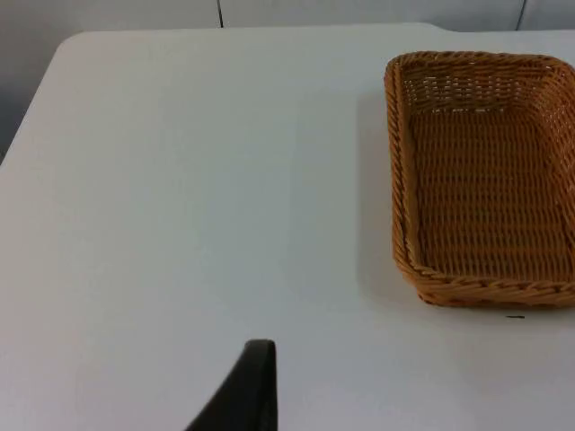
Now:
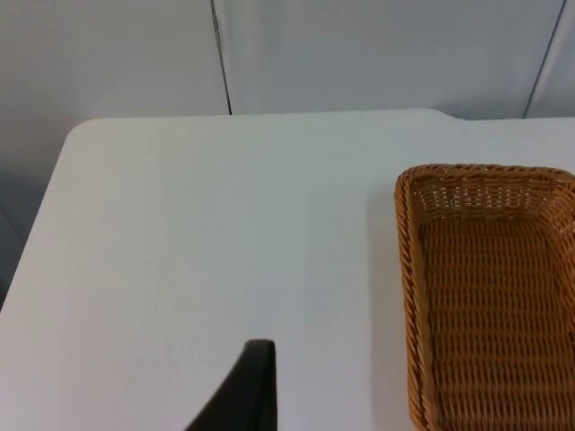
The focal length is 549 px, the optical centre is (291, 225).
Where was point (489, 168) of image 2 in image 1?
[478, 55]
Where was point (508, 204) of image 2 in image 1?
[498, 94]
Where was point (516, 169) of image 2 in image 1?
[505, 56]
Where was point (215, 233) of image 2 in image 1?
[204, 127]
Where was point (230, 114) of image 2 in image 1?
[221, 27]
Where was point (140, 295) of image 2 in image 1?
[128, 178]
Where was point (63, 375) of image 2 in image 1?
[48, 244]
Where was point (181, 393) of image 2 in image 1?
[166, 259]
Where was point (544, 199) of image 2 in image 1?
[533, 88]
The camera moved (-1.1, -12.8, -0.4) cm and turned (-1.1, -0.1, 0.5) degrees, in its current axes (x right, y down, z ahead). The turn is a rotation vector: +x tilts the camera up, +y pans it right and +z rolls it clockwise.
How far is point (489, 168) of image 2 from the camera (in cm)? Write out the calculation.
Match in image 1: (478, 55)
Lens distortion: small
Corrected for the turn = (478, 55) rotated by (1.1, 0.1, -0.5) degrees = (479, 42)
Shift in y = 42 - 168 = -126 px
Pixels from centre = 42 - 225 = -183 px
Depth = (focal length * move down - pixels from centre * move ahead) / shift = (549 * (-12.8) - (-183) * (-0.4)) / (-126) = (-7027.2 - 73.2) / (-126) = -7100.4 / (-126) = 56.4 cm
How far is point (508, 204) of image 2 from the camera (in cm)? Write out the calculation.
Match in image 1: (498, 94)
Lens distortion: small
Corrected for the turn = (498, 94) rotated by (1.1, 0.1, -0.5) degrees = (499, 81)
Shift in y = 81 - 204 = -123 px
Pixels from centre = 81 - 225 = -144 px
Depth = (focal length * move down - pixels from centre * move ahead) / shift = (549 * (-12.8) - (-144) * (-0.4)) / (-123) = (-7027.2 - 57.6) / (-123) = -7084.8 / (-123) = 57.6 cm
